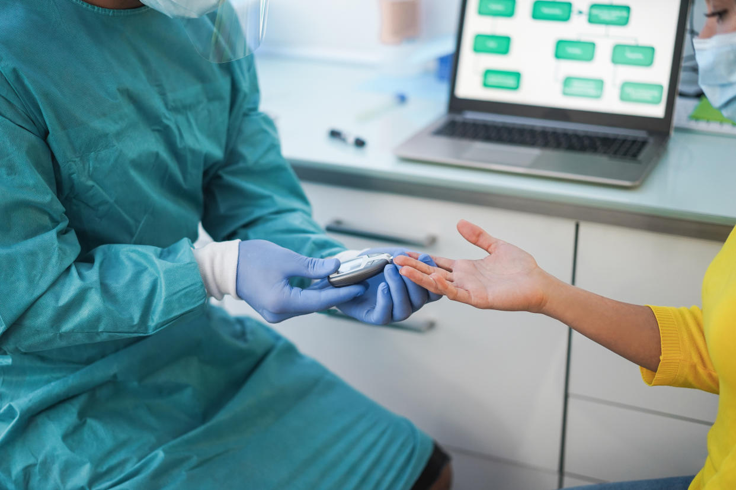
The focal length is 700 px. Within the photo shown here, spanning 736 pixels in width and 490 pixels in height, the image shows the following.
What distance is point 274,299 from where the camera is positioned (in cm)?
91

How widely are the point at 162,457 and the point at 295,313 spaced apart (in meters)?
0.27

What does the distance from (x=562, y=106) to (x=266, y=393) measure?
798 millimetres

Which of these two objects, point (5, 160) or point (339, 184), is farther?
point (339, 184)

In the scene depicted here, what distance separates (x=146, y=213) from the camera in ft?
3.31

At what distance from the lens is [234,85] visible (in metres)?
1.15

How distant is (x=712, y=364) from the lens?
0.88 metres

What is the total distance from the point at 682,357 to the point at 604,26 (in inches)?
28.3

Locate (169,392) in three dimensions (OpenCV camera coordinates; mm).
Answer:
(-298, 222, 1054)

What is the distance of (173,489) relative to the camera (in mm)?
933

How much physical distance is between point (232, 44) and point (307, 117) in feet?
1.77

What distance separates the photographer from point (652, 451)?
128 cm

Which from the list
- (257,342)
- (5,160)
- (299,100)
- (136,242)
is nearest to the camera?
(5,160)

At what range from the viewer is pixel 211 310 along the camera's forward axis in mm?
1195

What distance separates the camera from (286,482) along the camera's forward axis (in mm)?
1001

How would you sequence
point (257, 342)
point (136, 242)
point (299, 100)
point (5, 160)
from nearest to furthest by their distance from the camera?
point (5, 160) < point (136, 242) < point (257, 342) < point (299, 100)

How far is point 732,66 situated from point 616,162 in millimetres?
244

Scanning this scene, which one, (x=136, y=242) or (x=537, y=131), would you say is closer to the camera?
(x=136, y=242)

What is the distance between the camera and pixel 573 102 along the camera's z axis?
1.38 metres

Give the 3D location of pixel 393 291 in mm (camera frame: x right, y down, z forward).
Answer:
(34, 61, 916)

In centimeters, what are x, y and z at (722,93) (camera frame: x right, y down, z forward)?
(54, -23, 106)

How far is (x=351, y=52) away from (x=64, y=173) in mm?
1205

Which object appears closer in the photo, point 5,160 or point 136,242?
point 5,160
